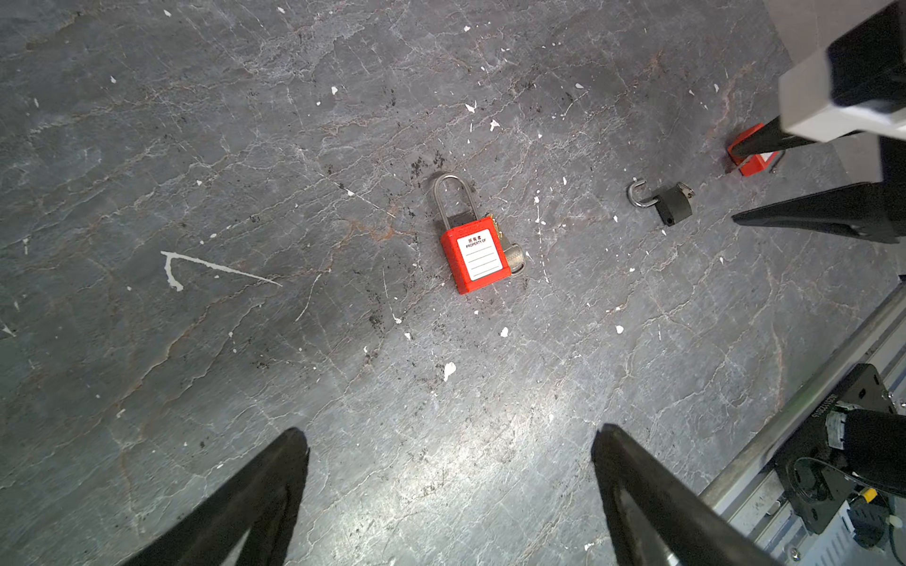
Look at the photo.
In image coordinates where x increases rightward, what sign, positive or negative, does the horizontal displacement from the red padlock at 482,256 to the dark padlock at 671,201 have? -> positive
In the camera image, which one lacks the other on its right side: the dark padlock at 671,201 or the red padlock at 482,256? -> the dark padlock
